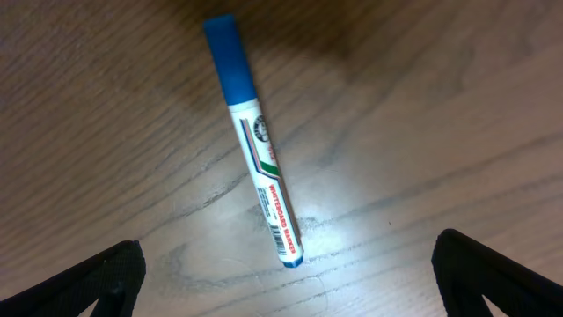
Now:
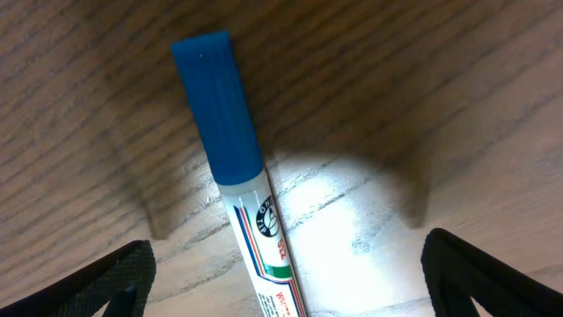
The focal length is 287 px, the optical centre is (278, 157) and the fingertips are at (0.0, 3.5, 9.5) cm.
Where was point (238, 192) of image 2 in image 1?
[241, 108]
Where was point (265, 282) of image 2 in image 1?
[261, 176]
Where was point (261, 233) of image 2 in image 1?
[257, 138]
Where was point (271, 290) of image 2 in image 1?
[265, 182]
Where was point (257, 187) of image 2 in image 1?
[252, 106]
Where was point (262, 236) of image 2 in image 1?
[258, 140]
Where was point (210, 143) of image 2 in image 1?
[223, 78]
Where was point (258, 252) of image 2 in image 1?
[256, 153]
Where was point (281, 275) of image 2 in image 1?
[271, 172]
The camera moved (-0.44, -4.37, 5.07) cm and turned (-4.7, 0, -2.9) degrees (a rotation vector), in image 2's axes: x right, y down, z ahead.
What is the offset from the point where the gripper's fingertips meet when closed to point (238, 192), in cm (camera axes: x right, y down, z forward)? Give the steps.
Match in image 1: (241, 108)
Lens distortion: small
Without the rotation = (241, 108) rotated by (4.7, 0, 2.9) degrees = (244, 82)
Shift in y = 82 − 192 = -110 px
Pixels from centre = 82 − 157 = -75 px
Depth = (focal length × move down − pixels from centre × move ahead) ÷ shift = (287 × (-4.37) − (-75) × 5.07) ÷ (-110) = (-1254.19 − (-380.25)) ÷ (-110) = -873.94 ÷ (-110) = 7.9 cm
Right of the camera = (x − centre x) × depth ÷ focal length = (238 − 278) × 7.9 ÷ 287 = -1.1 cm
Down from the camera = (y − centre y) × depth ÷ focal length = (192 − 157) × 7.9 ÷ 287 = 1.0 cm
From the fingertips = (right, down, depth) − fingertips = (-1.1, 1.0, 7.9) − (0.0, 3.5, 9.5) = (-1.1, -2.5, -1.6) cm
If I closed now, would that point be between the fingertips? no
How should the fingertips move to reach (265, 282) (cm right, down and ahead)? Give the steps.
Match in image 1: (261, 176)
Lens distortion: small
Without the rotation = (261, 176) rotated by (4.7, 0, 2.9) degrees = (261, 152)
Shift in y = 152 − 282 = -130 px
Pixels from centre = 152 − 157 = -5 px
Depth = (focal length × move down − pixels from centre × move ahead) ÷ shift = (287 × (-4.37) − (-5) × 5.07) ÷ (-130) = (-1254.19 − (-25.35)) ÷ (-130) = -1228.84 ÷ (-130) = 9.5 cm
Right of the camera = (x − centre x) × depth ÷ focal length = (265 − 278) × 9.5 ÷ 287 = -0.4 cm
Down from the camera = (y − centre y) × depth ÷ focal length = (282 − 157) × 9.5 ÷ 287 = 4.1 cm
From the fingertips = (right, down, depth) − fingertips = (-0.4, 4.1, 9.5) − (0.0, 3.5, 9.5) = (-0.4, 0.6, 0.0) cm
If I closed now, would that point be between the fingertips? yes
